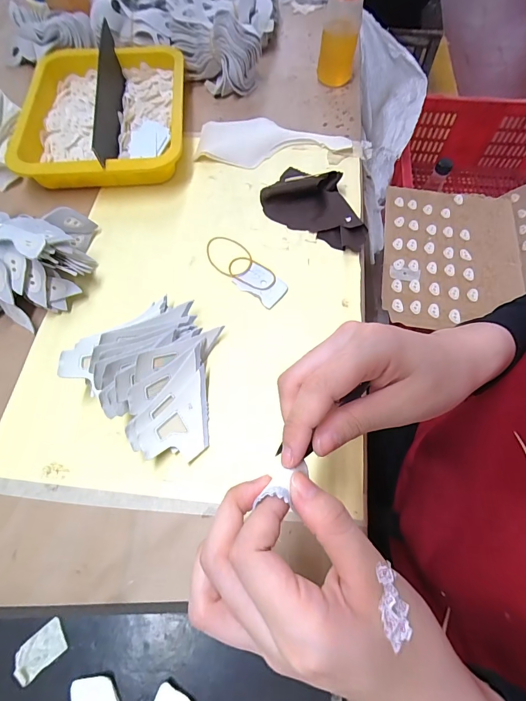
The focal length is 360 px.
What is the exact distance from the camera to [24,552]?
277 millimetres

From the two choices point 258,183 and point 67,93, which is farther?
point 67,93

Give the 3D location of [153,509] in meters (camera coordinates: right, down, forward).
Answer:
(-0.087, 0.126, 0.288)

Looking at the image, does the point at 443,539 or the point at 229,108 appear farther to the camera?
the point at 229,108

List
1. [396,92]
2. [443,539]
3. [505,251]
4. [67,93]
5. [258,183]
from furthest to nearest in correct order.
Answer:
[396,92] → [505,251] → [67,93] → [258,183] → [443,539]

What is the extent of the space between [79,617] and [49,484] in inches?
4.01

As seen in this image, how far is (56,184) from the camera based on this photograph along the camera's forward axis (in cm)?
43.0

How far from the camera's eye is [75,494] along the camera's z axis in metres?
0.29

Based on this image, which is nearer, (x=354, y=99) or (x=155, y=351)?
(x=155, y=351)

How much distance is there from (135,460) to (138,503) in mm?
34

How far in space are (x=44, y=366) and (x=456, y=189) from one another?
1087 mm

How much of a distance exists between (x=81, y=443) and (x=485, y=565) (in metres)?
0.32

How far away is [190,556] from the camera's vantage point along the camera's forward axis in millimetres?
276

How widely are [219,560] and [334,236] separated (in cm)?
34.2

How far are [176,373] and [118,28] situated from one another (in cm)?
55.6

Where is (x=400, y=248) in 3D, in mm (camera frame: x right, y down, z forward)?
(251, -186, 663)

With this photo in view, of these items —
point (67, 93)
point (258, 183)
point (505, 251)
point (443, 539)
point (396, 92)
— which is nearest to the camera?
point (443, 539)

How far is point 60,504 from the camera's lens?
291 mm

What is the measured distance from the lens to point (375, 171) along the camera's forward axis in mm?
728

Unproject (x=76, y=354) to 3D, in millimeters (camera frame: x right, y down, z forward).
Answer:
(-160, 3, 311)

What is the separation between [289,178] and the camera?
0.44 metres

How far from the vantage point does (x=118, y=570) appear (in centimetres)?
27.0

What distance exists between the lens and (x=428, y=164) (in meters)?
1.01
